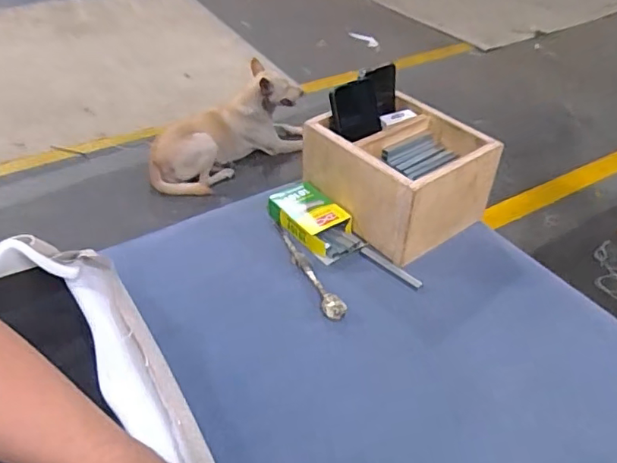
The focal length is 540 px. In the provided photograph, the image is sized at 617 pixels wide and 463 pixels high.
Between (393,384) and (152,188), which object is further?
(152,188)

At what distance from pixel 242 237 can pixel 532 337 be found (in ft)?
1.337

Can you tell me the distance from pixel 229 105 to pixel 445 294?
5.721 ft

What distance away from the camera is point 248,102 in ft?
7.411

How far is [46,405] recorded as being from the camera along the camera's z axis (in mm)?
367

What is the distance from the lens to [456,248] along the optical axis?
778mm

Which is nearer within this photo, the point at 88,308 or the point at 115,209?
the point at 88,308

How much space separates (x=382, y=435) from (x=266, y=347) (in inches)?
6.53

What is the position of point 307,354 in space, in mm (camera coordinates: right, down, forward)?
(-1, 144, 633)

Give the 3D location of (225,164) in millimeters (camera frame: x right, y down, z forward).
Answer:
(-358, -290, 2320)

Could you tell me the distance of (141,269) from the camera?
744 millimetres

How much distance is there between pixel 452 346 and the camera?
2.095 feet

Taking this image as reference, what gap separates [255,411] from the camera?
0.573m

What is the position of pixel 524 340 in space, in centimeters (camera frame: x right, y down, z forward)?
(26.5, 13.3, 65.8)

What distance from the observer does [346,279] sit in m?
0.733

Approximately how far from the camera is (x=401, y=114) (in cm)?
84.9

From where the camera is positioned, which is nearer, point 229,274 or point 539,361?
point 539,361

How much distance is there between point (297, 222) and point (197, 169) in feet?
4.994

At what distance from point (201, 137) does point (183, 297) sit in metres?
1.578

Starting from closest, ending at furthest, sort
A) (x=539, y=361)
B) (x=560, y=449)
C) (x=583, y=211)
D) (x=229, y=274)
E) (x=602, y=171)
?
(x=560, y=449)
(x=539, y=361)
(x=229, y=274)
(x=583, y=211)
(x=602, y=171)

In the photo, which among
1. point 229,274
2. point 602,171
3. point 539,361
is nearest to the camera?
point 539,361

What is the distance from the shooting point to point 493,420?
56.9 centimetres

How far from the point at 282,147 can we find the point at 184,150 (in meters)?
0.464
